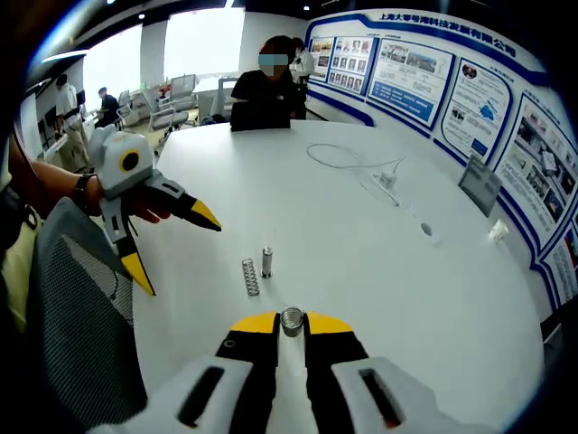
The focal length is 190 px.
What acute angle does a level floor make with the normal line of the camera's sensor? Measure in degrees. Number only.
45

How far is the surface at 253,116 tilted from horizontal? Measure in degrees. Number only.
88

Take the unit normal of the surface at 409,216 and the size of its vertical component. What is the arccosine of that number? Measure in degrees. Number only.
0

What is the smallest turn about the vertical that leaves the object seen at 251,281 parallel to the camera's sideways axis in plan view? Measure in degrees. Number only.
72

